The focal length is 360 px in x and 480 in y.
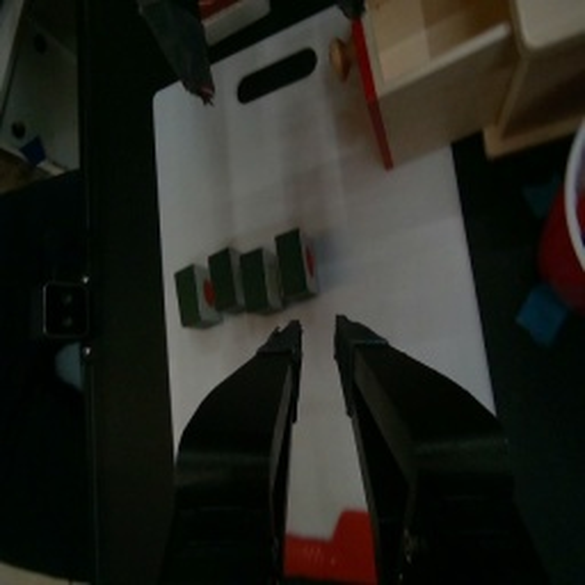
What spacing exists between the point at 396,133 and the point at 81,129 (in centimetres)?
34.6

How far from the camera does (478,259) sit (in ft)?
0.850

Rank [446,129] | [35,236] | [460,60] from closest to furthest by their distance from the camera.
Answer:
1. [460,60]
2. [446,129]
3. [35,236]

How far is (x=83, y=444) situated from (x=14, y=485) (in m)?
0.091

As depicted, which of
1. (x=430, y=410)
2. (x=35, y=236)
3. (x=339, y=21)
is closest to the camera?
(x=430, y=410)

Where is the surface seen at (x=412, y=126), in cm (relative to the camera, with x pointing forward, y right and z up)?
(22.6, 7.5, 7.9)

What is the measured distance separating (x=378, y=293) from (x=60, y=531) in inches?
13.63

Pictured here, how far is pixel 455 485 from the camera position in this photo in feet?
0.231

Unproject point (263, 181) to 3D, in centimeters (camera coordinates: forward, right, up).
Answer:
(32.0, -2.8, 7.5)

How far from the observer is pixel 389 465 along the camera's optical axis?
108mm

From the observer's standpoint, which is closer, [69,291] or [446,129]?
[446,129]

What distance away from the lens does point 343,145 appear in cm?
30.1

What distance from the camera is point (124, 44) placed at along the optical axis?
38.6 cm

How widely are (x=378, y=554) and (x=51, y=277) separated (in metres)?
0.403

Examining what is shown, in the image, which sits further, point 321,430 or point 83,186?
point 83,186

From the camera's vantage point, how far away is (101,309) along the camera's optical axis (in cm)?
35.6

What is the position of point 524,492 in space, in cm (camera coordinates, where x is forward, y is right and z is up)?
(23.9, 15.5, -10.1)

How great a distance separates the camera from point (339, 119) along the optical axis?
30.5 centimetres

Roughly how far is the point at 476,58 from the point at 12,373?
1.540 ft

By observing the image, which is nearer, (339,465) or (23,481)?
(339,465)

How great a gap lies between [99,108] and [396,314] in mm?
351

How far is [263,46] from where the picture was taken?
1.097 feet

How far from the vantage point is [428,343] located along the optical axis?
0.266 m
